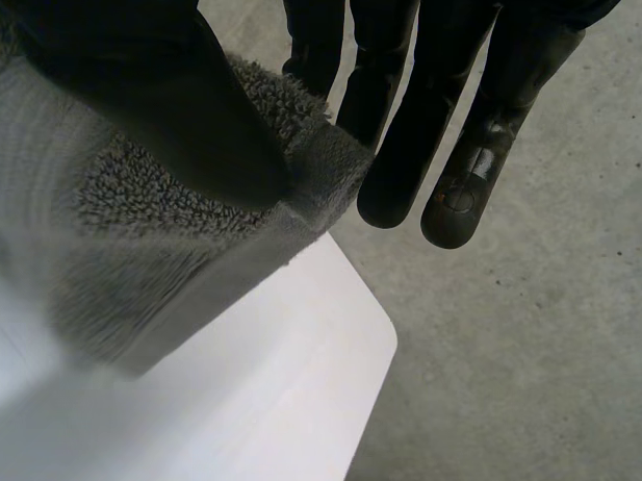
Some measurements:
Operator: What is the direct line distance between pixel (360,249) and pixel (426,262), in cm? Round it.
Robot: Best guess: 12 centimeters.
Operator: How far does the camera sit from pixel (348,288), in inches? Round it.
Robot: It's roughly 29 inches from the lens.
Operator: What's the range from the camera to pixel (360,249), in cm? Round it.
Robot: Estimated at 78 centimeters.
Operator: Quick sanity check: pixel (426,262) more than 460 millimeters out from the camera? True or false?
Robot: True
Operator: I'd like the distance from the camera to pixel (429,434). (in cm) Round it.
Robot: Its depth is about 86 centimeters.
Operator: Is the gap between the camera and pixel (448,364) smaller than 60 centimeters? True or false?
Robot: False
